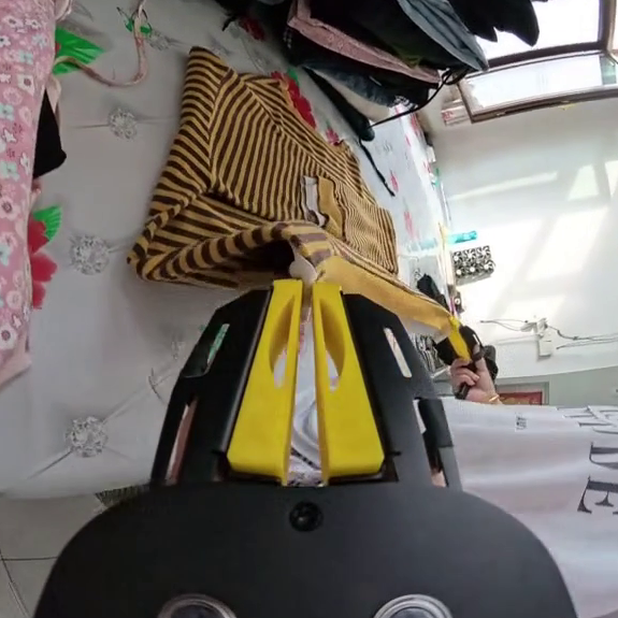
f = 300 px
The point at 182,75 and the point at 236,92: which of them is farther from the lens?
the point at 236,92

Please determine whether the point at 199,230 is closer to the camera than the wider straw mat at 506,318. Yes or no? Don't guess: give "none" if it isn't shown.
none

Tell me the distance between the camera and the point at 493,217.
Roughly 81.7 in from the viewpoint.

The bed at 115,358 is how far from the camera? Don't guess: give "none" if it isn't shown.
That's 8.4 in.

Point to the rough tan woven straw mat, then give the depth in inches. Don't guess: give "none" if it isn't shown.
none

